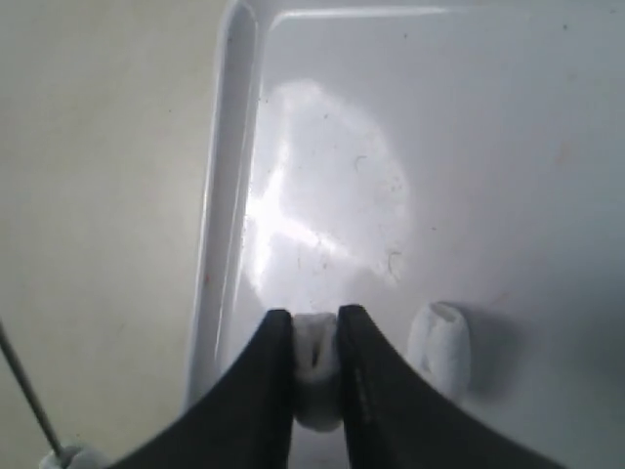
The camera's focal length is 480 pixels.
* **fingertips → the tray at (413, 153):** 7.7 centimetres
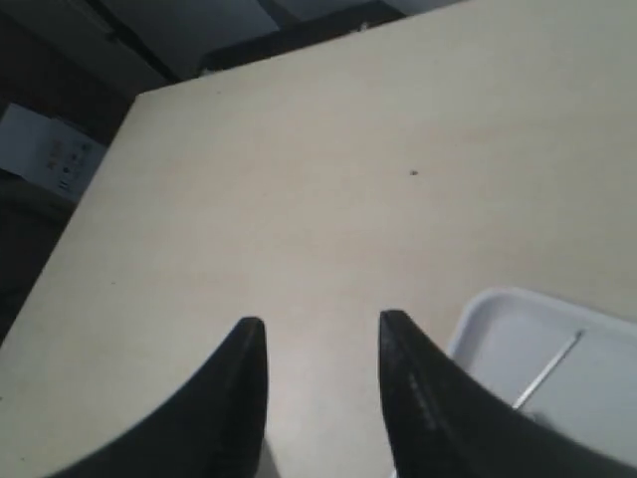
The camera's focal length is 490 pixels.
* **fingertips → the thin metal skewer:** 24.6 centimetres
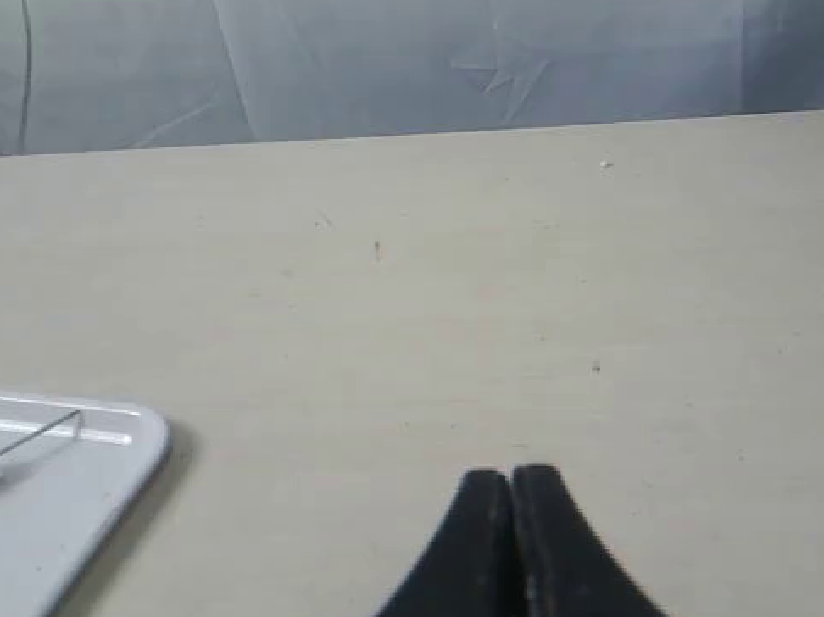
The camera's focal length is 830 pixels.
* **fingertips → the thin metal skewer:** 34.7 centimetres
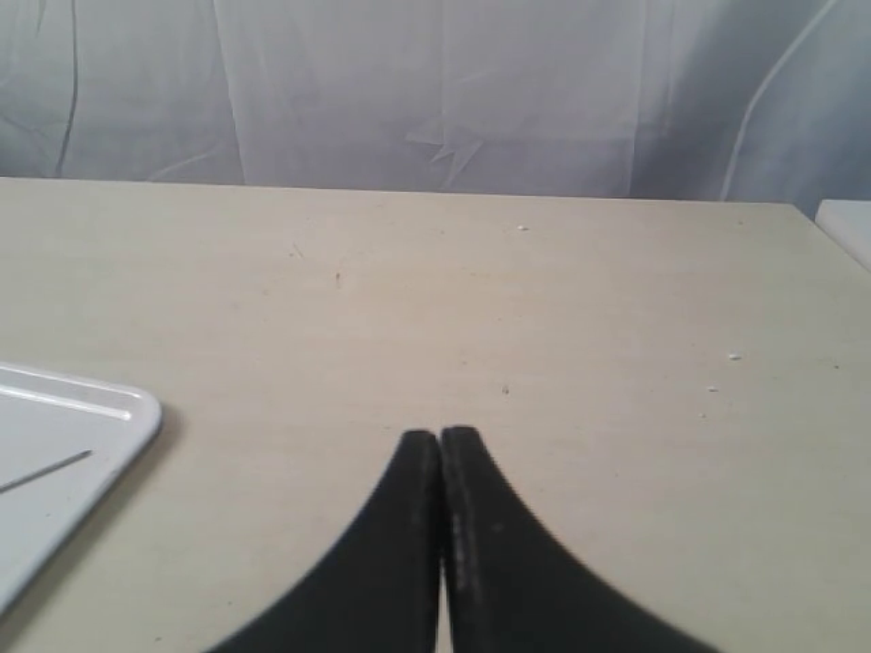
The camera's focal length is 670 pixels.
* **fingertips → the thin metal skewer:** 31.3 centimetres
